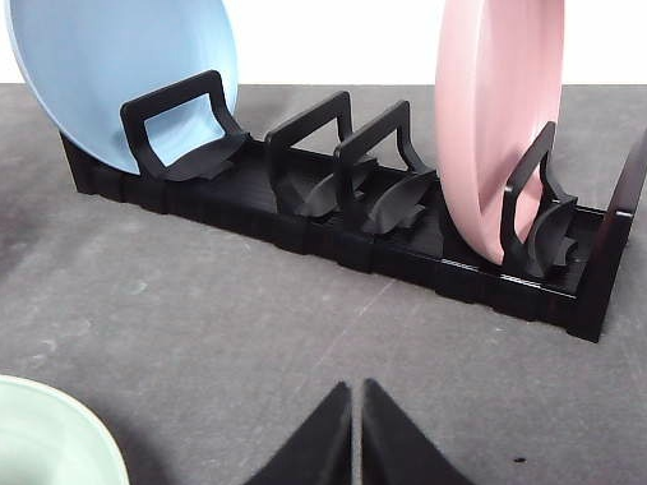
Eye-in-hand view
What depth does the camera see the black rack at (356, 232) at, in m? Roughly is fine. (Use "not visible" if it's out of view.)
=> 0.37 m
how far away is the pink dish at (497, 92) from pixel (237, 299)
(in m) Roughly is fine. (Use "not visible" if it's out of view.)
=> 0.21 m
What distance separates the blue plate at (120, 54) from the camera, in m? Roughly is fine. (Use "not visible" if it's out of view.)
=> 0.46 m
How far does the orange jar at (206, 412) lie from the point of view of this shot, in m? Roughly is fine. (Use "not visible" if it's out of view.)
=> not visible
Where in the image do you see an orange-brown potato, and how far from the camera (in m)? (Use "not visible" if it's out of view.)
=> not visible
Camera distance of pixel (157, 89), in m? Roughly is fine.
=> 0.48 m
